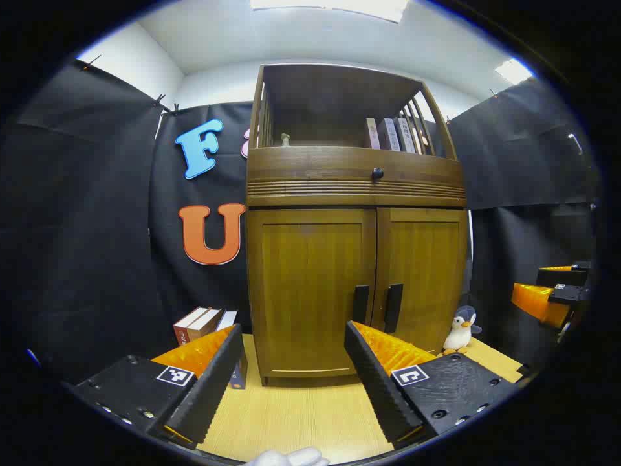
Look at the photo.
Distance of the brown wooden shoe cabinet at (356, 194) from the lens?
approx. 16 in
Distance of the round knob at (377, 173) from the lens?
approx. 16 in
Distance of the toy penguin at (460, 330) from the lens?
approx. 18 in
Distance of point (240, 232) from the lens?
approx. 32 in
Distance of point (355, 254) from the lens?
approx. 17 in
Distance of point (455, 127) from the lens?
approx. 35 in
